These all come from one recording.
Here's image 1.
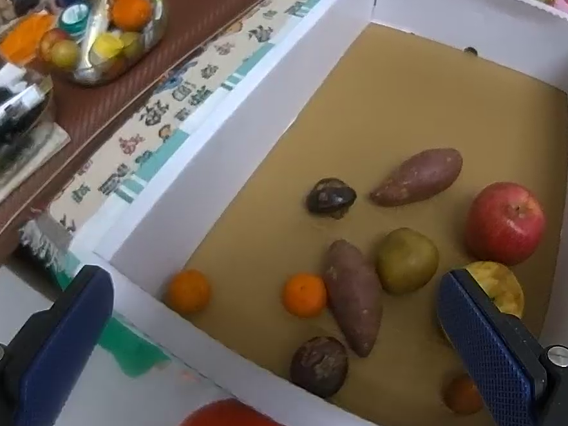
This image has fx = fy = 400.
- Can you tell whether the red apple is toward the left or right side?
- Right
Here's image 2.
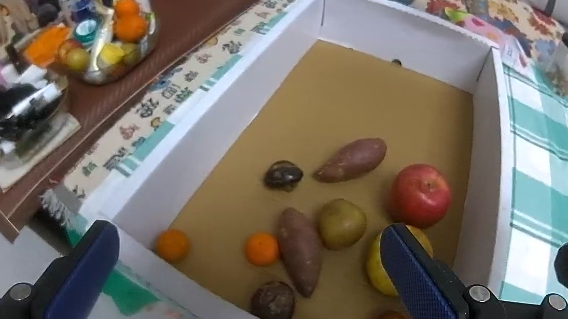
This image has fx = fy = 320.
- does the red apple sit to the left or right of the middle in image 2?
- Right
